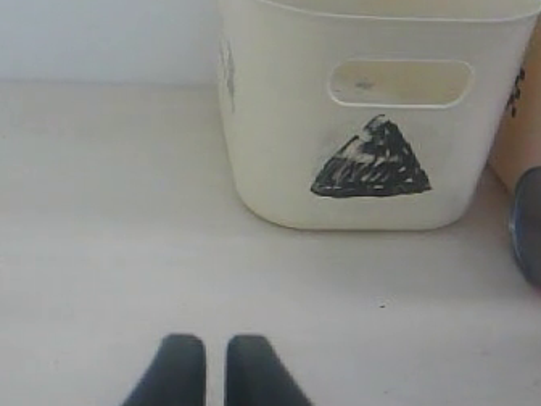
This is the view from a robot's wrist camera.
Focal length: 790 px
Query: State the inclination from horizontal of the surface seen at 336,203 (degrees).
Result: 84
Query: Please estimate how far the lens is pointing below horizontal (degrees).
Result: 31
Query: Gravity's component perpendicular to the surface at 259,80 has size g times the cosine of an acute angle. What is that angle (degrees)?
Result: 83
